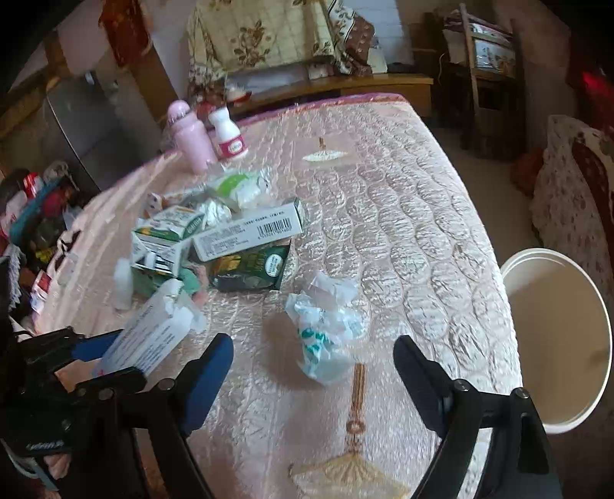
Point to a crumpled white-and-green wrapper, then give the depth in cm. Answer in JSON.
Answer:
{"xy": [326, 326], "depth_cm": 13.9}

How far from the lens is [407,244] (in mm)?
192

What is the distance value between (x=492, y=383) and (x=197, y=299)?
0.820ft

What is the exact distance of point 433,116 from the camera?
45.94 inches

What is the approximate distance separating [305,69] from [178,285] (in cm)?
169.5

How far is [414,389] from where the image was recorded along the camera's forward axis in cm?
8.3

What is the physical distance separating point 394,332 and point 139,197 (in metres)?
0.679

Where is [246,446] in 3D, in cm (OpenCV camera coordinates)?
(-4.4, 12.0, 12.4)

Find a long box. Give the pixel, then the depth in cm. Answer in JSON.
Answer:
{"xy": [249, 232], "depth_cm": 20.0}

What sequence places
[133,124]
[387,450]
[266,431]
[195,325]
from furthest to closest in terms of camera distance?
1. [133,124]
2. [195,325]
3. [266,431]
4. [387,450]

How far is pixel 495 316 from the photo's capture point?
132mm

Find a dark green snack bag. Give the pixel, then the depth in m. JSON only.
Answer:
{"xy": [249, 272], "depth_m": 0.183}

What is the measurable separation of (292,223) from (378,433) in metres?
0.171

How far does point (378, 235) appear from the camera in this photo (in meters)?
0.207

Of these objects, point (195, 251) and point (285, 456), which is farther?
point (195, 251)

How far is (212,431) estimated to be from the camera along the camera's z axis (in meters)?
0.134

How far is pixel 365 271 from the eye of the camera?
18.7 cm

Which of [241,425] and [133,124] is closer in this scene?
[241,425]

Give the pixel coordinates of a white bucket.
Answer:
[556, 338]

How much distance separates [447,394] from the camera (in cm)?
6.3

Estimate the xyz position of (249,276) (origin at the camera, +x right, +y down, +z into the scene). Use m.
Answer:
(-0.049, 0.005, 0.183)
